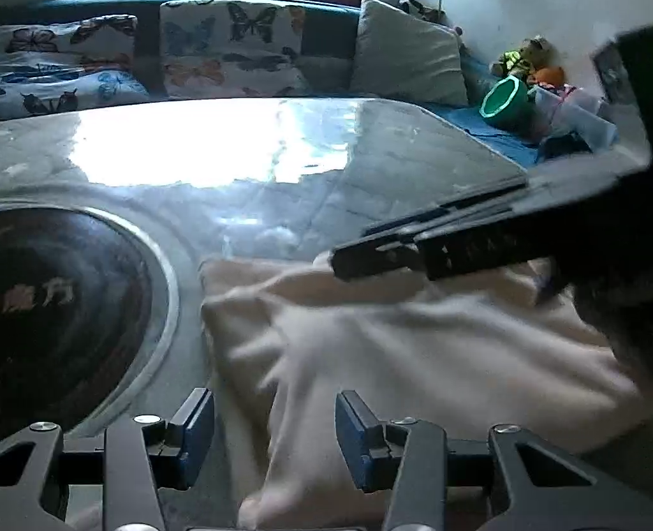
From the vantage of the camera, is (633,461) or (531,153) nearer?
(633,461)

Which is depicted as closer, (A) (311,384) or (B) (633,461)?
(A) (311,384)

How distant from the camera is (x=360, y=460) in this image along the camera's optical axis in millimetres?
99

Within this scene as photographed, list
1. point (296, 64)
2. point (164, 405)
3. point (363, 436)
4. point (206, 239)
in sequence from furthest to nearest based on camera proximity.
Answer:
point (296, 64), point (206, 239), point (164, 405), point (363, 436)

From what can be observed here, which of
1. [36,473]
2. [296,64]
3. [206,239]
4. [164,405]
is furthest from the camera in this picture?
[296,64]

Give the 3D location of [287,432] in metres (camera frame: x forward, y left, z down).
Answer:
(0.171, 0.014, 0.063)

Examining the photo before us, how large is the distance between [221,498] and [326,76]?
6.976ft

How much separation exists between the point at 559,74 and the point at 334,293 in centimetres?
230.6

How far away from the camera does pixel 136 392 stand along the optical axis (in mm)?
213

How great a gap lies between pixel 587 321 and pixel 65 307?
281 millimetres

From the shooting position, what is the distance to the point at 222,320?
0.24 m

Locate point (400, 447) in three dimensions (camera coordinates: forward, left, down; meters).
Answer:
(0.099, -0.017, 0.039)

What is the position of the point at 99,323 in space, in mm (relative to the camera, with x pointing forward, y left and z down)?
(246, 128, 32)

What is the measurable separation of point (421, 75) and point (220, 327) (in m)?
2.20

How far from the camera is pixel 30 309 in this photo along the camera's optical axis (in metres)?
0.24

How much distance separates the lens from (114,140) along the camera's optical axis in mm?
448

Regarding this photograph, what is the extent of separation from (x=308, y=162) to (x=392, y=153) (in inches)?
4.68

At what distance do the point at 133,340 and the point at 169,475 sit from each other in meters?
0.16

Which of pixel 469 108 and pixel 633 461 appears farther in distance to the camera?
pixel 469 108

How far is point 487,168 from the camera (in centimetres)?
57.3

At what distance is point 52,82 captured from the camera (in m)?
1.33

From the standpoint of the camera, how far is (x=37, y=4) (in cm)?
136.8

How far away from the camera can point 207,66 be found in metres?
1.70
